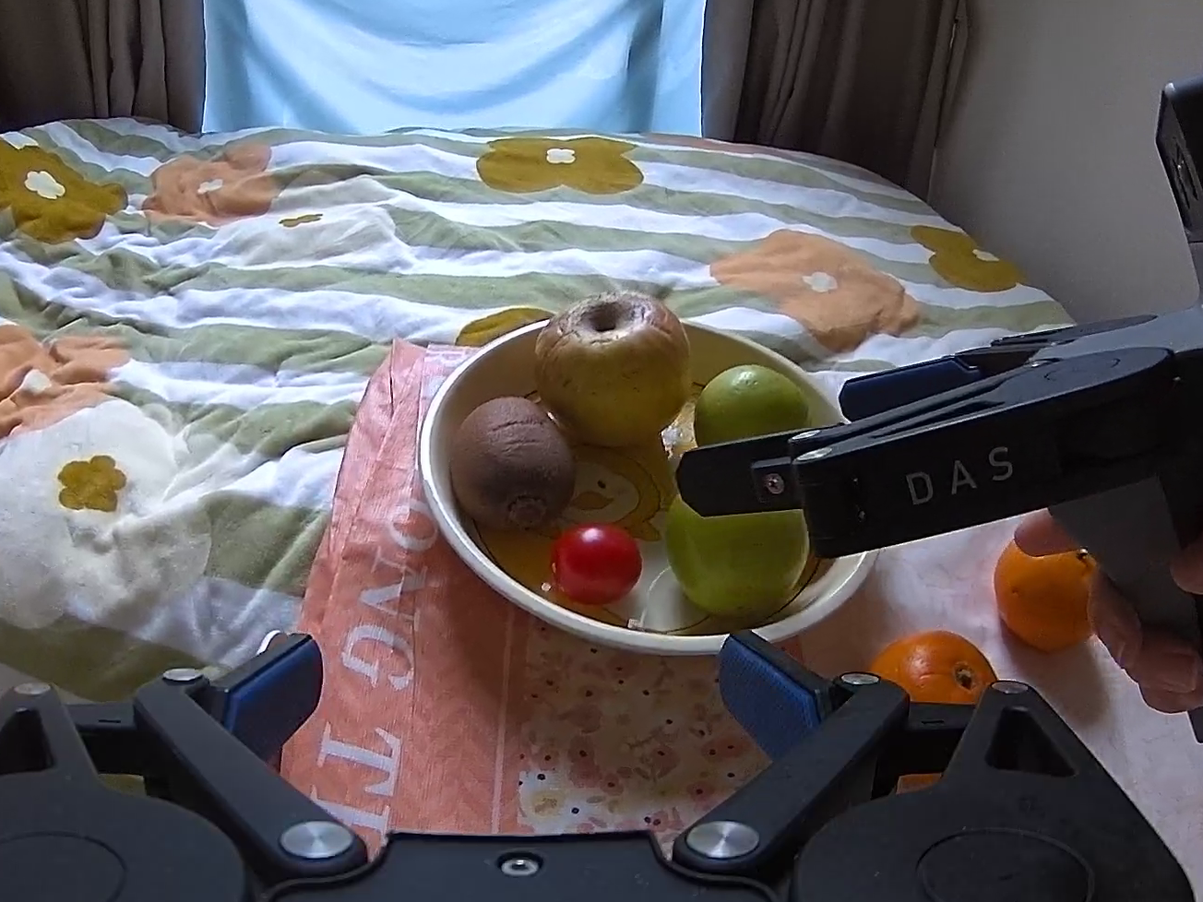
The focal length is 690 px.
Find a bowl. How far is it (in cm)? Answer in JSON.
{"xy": [624, 488], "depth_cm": 30.1}
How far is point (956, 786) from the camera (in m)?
0.061
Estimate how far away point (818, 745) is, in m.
0.078
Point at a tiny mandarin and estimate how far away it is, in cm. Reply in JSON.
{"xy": [1039, 592], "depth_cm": 22.7}
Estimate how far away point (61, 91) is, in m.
1.025
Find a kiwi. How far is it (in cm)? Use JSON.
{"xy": [511, 467], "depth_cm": 26.3}
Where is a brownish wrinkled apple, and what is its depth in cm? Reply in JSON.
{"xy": [613, 354], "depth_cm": 27.7}
